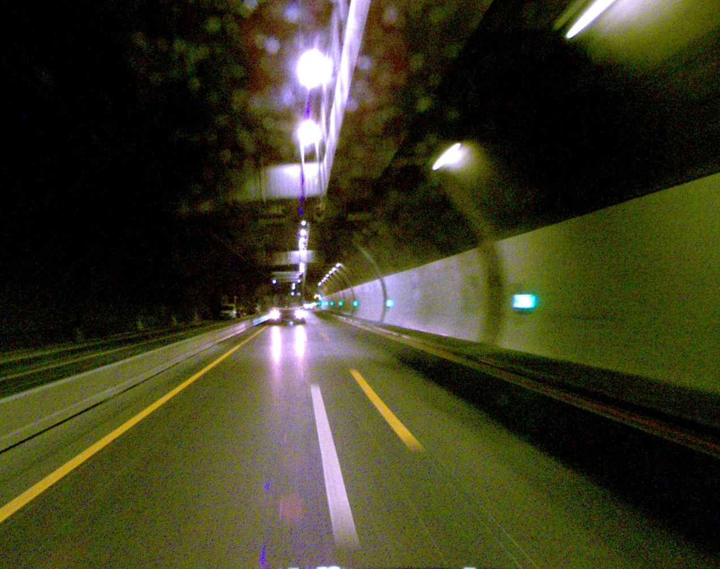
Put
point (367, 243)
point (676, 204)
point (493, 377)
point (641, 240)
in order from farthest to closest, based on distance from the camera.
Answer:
point (367, 243) → point (493, 377) → point (641, 240) → point (676, 204)

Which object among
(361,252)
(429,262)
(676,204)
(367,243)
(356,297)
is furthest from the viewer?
(356,297)

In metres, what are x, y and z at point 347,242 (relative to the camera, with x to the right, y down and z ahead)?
(-1.18, -3.04, 38.04)

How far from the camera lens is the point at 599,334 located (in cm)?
1081

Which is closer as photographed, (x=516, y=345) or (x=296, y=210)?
(x=516, y=345)

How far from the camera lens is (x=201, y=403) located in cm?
850

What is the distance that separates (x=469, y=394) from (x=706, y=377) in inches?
127

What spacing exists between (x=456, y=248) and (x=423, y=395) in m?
10.7

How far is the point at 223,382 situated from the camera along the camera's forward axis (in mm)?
10859

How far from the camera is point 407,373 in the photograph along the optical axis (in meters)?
11.7

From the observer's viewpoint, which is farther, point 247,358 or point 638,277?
point 247,358

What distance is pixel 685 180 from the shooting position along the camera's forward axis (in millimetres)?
8218

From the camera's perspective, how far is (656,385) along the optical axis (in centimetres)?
884

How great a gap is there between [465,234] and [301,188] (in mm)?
5502

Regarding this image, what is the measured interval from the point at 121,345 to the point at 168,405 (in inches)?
618

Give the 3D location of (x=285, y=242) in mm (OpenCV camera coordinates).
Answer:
(-8373, -4523, 55865)

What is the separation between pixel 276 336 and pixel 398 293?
9.21 metres

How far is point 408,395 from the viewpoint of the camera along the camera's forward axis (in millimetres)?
9087

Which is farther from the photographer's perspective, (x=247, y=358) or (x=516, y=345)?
(x=247, y=358)

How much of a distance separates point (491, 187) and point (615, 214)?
4.15 meters

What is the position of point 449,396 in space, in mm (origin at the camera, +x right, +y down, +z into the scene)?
(1425, 1883, 8907)

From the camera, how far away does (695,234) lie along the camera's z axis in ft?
27.5

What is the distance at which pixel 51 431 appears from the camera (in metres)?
6.23
